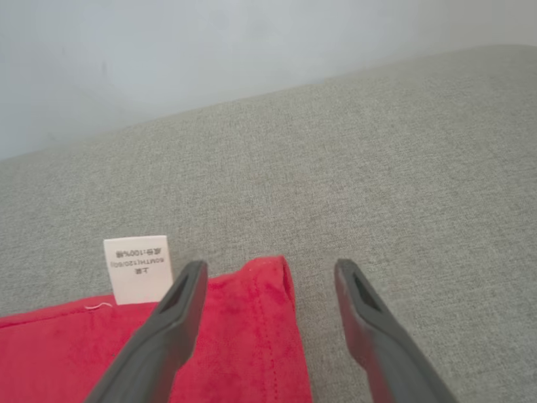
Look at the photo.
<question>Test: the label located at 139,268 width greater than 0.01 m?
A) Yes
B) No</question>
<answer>A</answer>
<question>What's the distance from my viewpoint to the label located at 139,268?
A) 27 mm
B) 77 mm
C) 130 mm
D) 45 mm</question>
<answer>C</answer>
